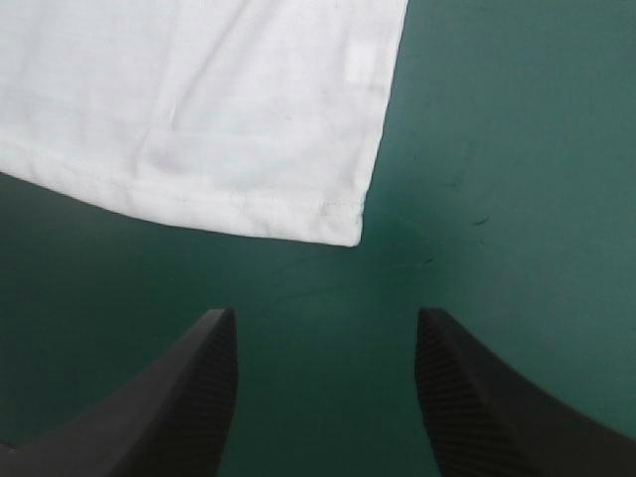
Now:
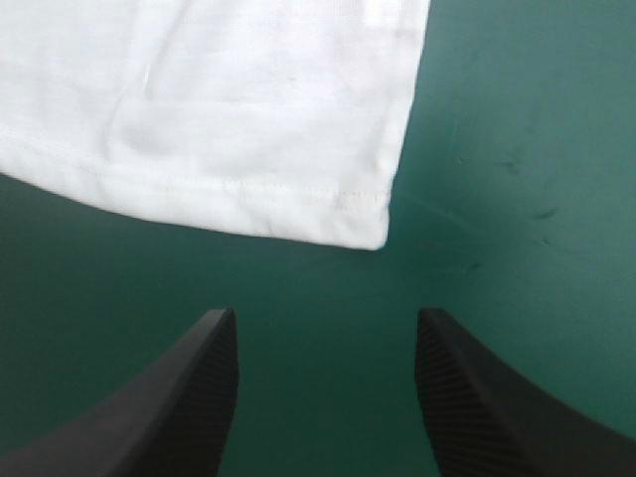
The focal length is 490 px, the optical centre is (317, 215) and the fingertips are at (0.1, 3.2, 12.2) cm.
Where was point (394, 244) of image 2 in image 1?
[364, 244]
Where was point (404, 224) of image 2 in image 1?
[372, 228]
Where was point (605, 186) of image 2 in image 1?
[524, 201]
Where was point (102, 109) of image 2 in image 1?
[134, 137]
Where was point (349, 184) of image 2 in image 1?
[331, 197]
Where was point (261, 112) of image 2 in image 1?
[264, 142]
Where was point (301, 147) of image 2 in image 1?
[294, 169]
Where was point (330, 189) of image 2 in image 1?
[317, 200]
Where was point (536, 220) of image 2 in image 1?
[474, 226]
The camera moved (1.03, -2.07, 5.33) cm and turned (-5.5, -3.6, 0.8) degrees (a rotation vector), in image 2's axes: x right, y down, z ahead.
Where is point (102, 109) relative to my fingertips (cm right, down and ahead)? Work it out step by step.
Match in image 1: (134, 137)
Lens distortion: small
Corrected for the turn = (134, 137) rotated by (5.5, 3.6, -0.8) degrees = (164, 92)
Shift in x = 164 - 102 = 62 px
Pixels from centre = 164 - 317 = -153 px
Depth = (focal length * move right - pixels from centre * move ahead) / shift = (490 * 1.03 - (-153) * 5.33) / 62 = (504.7 - (-815.49)) / 62 = 1320.19 / 62 = 21.3 cm
Right of the camera: about -9.2 cm
Down from the camera: about -4.5 cm
Offset = (right, down, depth) - fingertips = (-9.2, -4.5, 21.3) - (0.1, 3.2, 12.2) = (-9.3, -7.7, 9.1) cm
Would closing now pinch that exact spot? no
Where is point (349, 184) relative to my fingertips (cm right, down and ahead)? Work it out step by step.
Match in image 1: (331, 197)
Lens distortion: small
Corrected for the turn = (331, 197) rotated by (5.5, 3.6, -0.8) degrees = (362, 149)
Shift in y = 149 - 184 = -35 px
Pixels from centre = 149 - 215 = -66 px
Depth = (focal length * move down - pixels from centre * move ahead) / shift = (490 * (-2.07) - (-66) * 5.33) / (-35) = (-1014.3 - (-351.78)) / (-35) = -662.52 / (-35) = 18.9 cm
Right of the camera = (x - centre x) * depth / focal length = (349 - 317) * 18.9 / 490 = 1.2 cm
Down from the camera = (y - centre y) * depth / focal length = (184 - 215) * 18.9 / 490 = -1.2 cm
Offset = (right, down, depth) - fingertips = (1.2, -1.2, 18.9) - (0.1, 3.2, 12.2) = (1.1, -4.4, 6.7) cm
Would closing now pinch that exact spot? no
